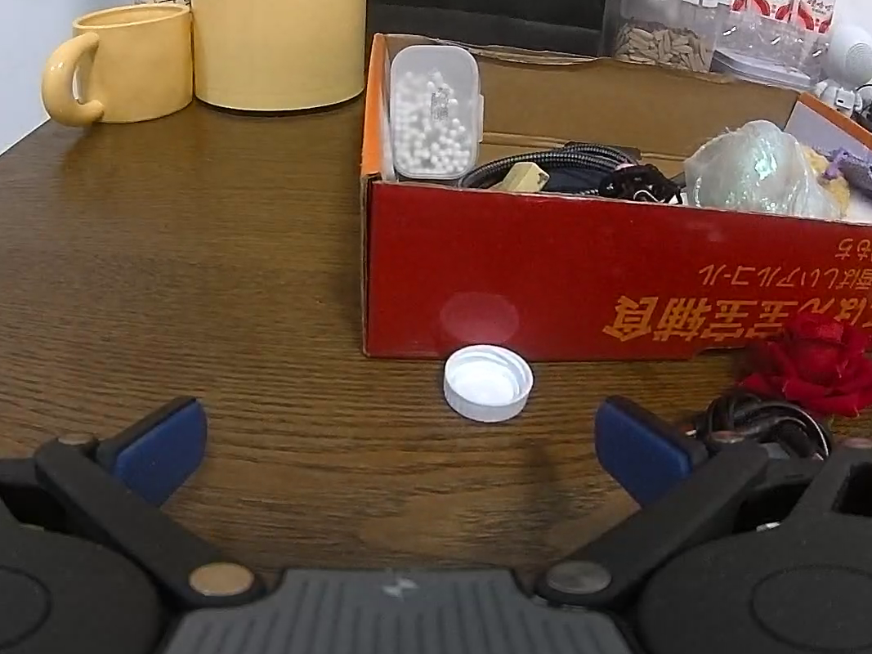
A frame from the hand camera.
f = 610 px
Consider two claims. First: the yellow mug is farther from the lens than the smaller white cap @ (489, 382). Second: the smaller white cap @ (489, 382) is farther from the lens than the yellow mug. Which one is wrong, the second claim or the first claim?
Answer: The second claim
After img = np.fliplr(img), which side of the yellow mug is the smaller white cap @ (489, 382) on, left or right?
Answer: Left
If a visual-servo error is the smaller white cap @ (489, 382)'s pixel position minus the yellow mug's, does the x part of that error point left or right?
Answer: Right
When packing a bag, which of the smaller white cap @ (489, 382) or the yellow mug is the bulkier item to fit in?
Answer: The yellow mug
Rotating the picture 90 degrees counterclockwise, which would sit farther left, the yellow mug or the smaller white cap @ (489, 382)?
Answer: The yellow mug
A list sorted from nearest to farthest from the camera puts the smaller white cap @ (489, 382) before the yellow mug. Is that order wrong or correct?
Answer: Correct
